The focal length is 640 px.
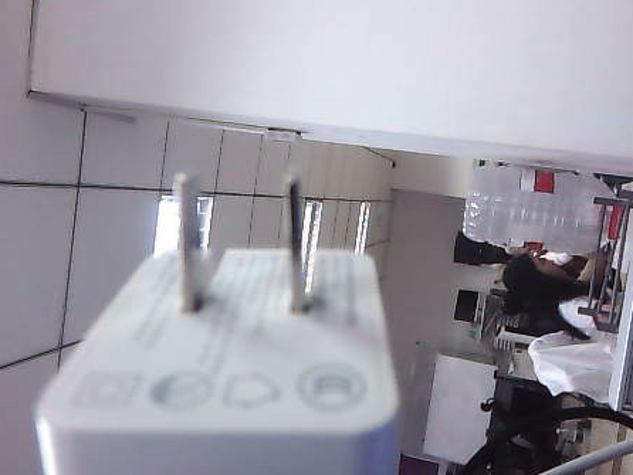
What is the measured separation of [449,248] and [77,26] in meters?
3.265

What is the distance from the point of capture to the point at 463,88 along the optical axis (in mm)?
1806

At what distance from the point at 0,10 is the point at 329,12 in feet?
3.340

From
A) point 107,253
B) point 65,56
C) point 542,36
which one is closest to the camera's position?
point 542,36

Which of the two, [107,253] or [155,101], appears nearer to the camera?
[155,101]

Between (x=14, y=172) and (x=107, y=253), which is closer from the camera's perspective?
(x=14, y=172)

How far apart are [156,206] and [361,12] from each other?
1.539 metres

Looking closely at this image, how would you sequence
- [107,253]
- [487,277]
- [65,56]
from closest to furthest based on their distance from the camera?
[65,56]
[107,253]
[487,277]

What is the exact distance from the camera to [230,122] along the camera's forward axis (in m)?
2.083

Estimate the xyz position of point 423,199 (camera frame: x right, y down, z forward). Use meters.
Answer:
(0.796, -0.285, 4.773)

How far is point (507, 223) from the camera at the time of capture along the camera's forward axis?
2142 millimetres

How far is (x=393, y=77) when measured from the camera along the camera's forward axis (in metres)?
1.857

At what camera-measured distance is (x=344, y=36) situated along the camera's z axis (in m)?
1.892

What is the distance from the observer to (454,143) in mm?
1885

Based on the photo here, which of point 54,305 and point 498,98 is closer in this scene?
point 498,98

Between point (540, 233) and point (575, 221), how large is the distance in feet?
0.385

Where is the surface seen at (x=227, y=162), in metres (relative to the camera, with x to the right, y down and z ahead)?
(-0.483, -0.410, 3.510)

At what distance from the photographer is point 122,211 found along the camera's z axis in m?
2.788

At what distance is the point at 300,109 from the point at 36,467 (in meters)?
1.721

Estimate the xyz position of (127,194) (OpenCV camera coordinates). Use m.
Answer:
(-0.817, -0.184, 2.790)

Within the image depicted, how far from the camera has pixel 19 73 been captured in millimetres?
2106

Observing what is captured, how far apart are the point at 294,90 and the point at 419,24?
40.9 cm

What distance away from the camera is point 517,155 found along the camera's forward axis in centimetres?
186.9
